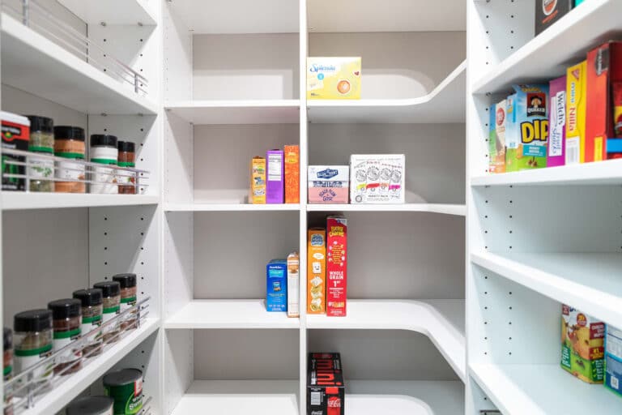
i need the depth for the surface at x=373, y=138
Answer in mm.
around 1839 mm
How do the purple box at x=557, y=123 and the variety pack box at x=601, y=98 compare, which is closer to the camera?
the variety pack box
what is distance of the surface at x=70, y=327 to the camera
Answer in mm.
around 1036 mm
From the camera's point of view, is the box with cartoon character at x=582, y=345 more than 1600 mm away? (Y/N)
N
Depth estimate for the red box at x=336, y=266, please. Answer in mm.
around 1563 mm
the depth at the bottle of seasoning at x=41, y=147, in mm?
around 941 mm
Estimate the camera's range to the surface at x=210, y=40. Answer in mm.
around 1829 mm
